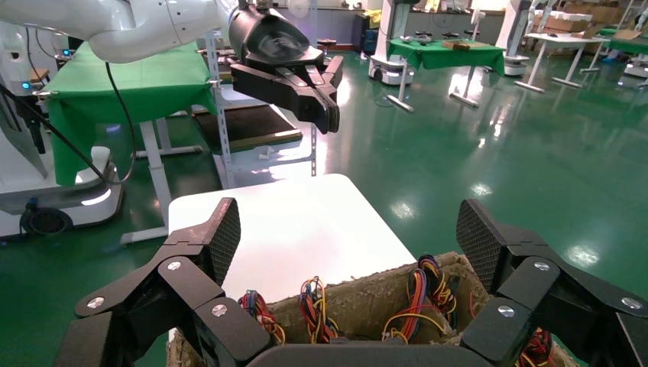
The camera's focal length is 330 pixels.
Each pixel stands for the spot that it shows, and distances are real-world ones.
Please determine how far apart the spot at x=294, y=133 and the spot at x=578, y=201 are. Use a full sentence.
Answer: The spot at x=294, y=133 and the spot at x=578, y=201 are 1.82 meters apart.
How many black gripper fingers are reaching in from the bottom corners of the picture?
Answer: Two fingers
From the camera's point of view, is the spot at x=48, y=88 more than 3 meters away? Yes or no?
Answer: no
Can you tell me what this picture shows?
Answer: It shows a robot gripper's view of a white table and a container of colourful wire bundles, in a large room with other robots and tables.
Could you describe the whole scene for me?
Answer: A black two-fingered gripper is held over a brownish container with bundles of red, yellow and dark wires, next to a white tabletop. A white robot arm with a dark gripper reaches in from the upper left. Behind them is a shiny green floor with more robots and several tables, some covered in green cloth.
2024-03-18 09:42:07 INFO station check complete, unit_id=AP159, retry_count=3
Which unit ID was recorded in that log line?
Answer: The unit ID recorded was AP159.
